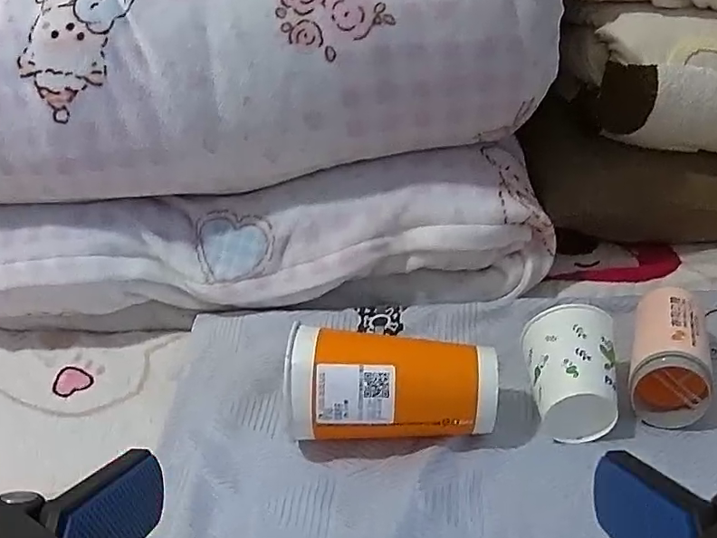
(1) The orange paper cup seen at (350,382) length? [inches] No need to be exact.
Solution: 5 in
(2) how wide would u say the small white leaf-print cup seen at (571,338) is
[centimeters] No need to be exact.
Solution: 6 cm
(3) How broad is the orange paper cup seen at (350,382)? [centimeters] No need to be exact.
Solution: 7 cm
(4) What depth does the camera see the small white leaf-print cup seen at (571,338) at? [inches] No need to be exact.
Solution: 18 in
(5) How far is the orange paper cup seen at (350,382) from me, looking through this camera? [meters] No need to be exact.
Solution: 0.42 m
